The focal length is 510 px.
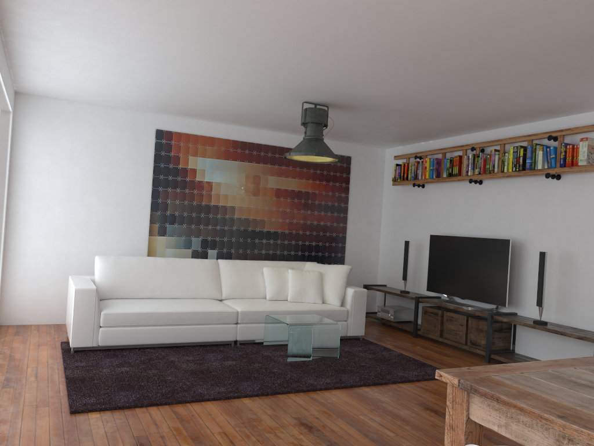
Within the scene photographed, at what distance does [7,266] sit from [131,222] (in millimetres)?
1374

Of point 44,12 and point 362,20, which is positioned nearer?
point 362,20

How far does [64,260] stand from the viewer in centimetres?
578

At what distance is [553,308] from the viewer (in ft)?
16.5

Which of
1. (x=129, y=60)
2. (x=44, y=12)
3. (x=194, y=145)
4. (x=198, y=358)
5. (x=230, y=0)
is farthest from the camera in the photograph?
(x=194, y=145)

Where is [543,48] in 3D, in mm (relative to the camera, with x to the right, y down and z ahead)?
(1591, -1127, 3324)

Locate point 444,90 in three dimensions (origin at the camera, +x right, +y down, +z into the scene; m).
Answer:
(1.27, -1.14, 4.41)

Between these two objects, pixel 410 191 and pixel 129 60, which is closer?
pixel 129 60

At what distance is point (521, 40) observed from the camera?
3213 mm

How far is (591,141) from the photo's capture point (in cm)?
464

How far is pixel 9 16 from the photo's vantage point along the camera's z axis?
3373 millimetres

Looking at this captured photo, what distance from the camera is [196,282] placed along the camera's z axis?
557 cm

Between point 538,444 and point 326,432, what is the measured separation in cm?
175

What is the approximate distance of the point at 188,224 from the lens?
6.38 metres

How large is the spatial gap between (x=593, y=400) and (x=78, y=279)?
4.58 metres

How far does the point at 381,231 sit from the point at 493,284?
239cm

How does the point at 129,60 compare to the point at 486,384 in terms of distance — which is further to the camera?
the point at 129,60

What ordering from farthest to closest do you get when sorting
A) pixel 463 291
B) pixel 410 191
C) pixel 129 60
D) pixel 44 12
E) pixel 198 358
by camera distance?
pixel 410 191 → pixel 463 291 → pixel 198 358 → pixel 129 60 → pixel 44 12

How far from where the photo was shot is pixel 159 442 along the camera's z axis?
9.43 feet

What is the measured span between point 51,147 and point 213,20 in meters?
3.34

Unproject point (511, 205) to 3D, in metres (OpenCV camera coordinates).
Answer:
(2.32, -0.18, 5.55)

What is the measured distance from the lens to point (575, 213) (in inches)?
192

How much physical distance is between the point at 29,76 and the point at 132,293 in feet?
7.53
